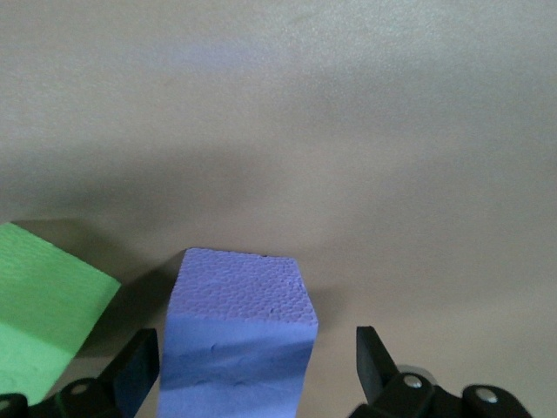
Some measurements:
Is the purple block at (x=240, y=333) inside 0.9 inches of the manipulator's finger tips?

Nope.

